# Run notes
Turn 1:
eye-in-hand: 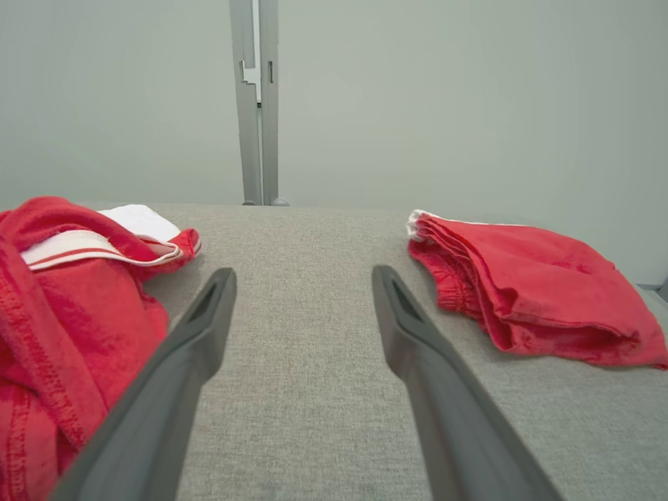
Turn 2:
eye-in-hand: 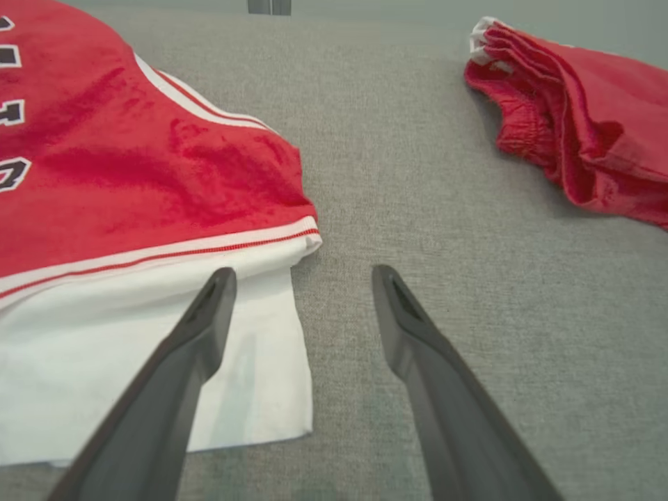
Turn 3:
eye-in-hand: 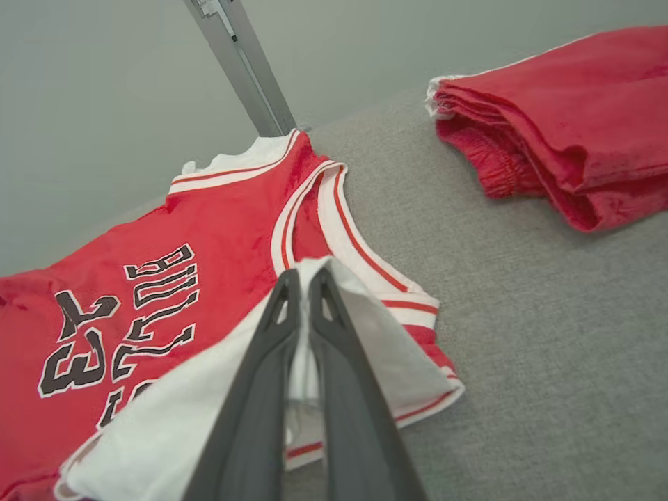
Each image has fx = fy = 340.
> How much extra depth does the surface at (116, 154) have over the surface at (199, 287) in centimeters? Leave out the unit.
39.9
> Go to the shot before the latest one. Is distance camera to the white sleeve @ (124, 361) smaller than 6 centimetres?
nope
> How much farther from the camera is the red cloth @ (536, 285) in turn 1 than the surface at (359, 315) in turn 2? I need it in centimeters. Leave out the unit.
10.0
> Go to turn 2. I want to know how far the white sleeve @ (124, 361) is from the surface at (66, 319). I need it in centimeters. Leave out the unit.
2.9
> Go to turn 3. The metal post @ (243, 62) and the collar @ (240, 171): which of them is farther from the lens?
metal post
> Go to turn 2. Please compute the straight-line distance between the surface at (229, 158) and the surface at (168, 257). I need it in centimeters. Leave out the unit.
5.5
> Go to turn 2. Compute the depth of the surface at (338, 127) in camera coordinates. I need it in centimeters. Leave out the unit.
21.7
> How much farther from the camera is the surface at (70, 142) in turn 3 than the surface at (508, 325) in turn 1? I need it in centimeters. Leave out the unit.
37.1
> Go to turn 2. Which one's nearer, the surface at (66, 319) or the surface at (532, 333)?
surface at (66, 319)
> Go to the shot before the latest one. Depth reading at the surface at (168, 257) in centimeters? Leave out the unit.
13.4
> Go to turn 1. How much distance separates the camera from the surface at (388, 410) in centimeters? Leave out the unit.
20.4
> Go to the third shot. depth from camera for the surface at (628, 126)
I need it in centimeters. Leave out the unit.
17.2
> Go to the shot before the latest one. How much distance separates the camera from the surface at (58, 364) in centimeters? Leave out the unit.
11.6
